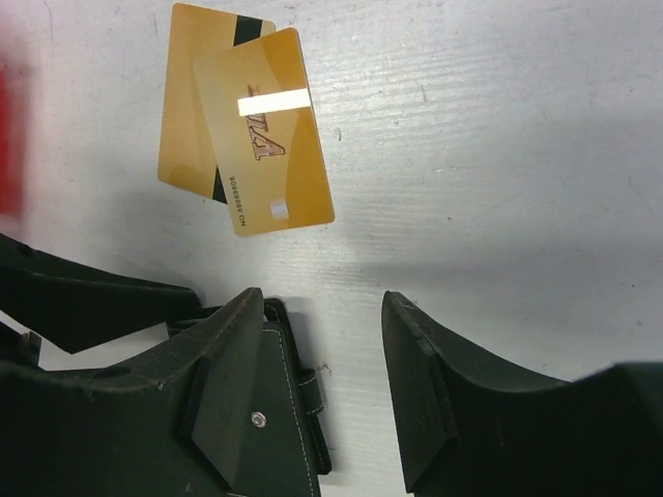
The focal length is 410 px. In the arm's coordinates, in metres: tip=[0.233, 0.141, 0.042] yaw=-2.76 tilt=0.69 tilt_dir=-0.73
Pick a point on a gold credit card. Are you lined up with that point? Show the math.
Gold credit card: at (252, 85)
Spot straight below the gripper: (355, 264)
Offset right in the picture: about -0.049 m
Offset up in the picture: about 0.079 m
Picture right, in the arm's axes = (cos(yaw), sin(yaw)) = (cos(-2.76), sin(-2.76)) = (-0.928, -0.372)
Picture up, in the arm's axes = (-sin(yaw), cos(yaw)) = (0.372, -0.928)
Move = offset right * picture right + offset up * picture up = -0.049 * (-0.928, -0.372) + 0.079 * (0.372, -0.928) = (0.075, -0.055) m
Target = tip + move = (0.233, 0.141) + (0.075, -0.055) = (0.308, 0.086) m
Distance to move = sqrt(0.075^2 + (-0.055)^2) = 0.093 m
Lined up (within 0.02 m)? 0.093 >= 0.02, so no
